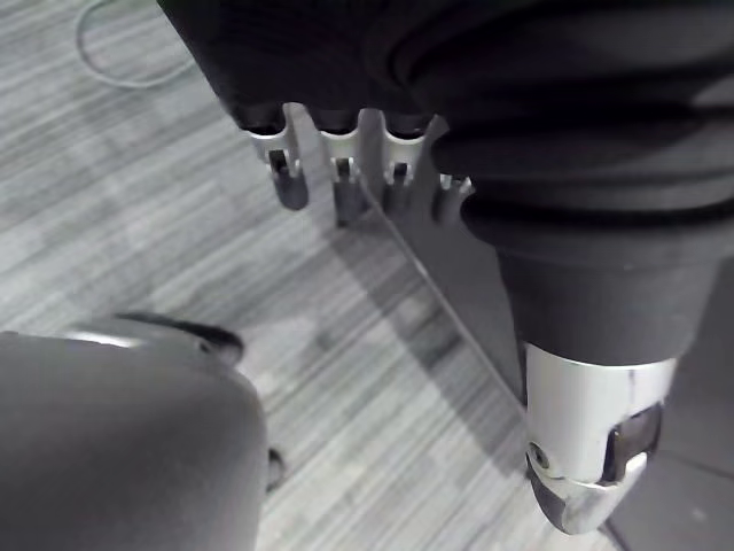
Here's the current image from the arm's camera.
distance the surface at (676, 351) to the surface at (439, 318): 65 cm.
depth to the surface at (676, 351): 7 cm.
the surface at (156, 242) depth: 55 cm.
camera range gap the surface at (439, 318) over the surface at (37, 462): 58 cm.
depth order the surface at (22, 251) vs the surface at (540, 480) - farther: The surface at (22, 251).
